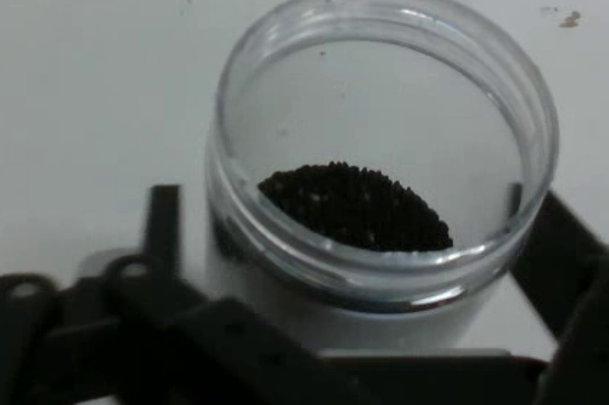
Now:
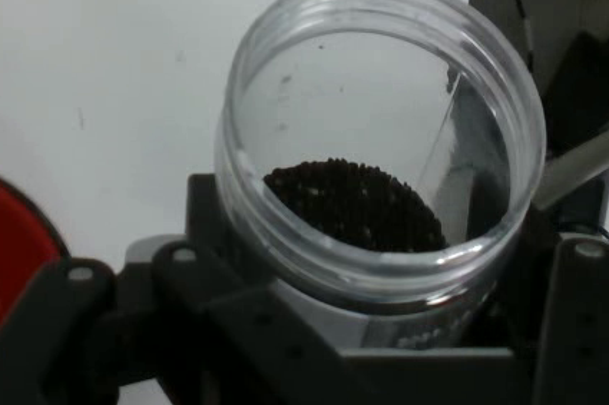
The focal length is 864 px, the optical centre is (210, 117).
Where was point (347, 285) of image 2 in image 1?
moved
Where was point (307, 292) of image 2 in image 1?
moved
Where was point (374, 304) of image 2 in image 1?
moved
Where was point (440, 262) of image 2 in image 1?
moved
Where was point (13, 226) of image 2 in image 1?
out of view
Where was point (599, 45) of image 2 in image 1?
out of view
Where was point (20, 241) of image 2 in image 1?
out of view
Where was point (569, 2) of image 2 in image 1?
out of view
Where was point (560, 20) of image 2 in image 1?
out of view
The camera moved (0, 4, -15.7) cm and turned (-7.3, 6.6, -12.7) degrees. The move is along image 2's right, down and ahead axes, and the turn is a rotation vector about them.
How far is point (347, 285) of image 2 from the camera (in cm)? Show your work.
In image 1: it moved, so can't triangulate
Depth ~ 15.5 cm
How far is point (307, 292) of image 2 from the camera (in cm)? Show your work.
In image 1: it moved, so can't triangulate
Depth ~ 15.8 cm
